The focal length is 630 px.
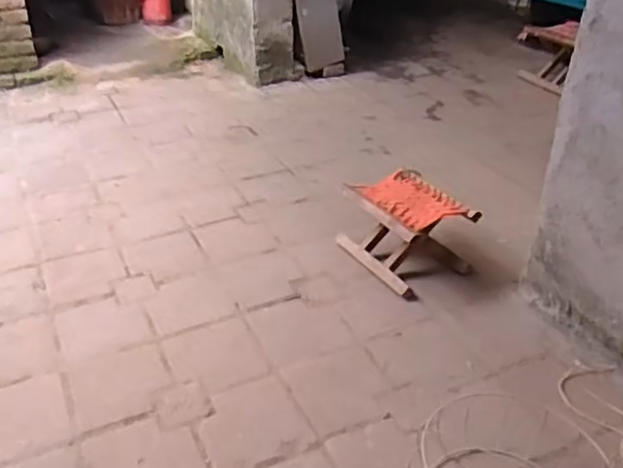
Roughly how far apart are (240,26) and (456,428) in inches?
83.24

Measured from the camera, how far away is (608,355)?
53.45 inches

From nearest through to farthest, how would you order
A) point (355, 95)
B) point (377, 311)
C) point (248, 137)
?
1. point (377, 311)
2. point (248, 137)
3. point (355, 95)

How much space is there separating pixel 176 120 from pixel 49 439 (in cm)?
153.7

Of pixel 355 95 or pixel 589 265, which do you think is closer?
pixel 589 265

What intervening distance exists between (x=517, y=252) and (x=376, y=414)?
2.353 ft

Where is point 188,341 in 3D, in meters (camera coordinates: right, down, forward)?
(-0.272, 0.238, 1.374)

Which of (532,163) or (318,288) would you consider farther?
(532,163)

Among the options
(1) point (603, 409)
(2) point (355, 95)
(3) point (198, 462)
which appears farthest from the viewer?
(2) point (355, 95)

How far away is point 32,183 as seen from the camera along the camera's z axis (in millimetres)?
1986

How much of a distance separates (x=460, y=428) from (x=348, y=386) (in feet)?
0.78

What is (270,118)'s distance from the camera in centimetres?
245.2

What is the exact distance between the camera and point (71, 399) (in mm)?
1228

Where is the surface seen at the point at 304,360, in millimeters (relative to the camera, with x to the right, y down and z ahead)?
(-15, 268, 1335)

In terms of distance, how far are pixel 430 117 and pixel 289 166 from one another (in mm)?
745

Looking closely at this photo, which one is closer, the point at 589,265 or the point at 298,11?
the point at 589,265

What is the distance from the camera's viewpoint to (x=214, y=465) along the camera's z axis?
110.3 cm

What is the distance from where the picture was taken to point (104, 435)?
115.8 cm

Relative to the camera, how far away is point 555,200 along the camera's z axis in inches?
53.82

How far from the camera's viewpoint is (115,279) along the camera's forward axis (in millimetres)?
1569

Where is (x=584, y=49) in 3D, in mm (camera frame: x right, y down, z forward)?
(514, -347, 1203)

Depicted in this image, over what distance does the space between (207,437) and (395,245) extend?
684 millimetres

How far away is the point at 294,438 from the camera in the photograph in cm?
116.1
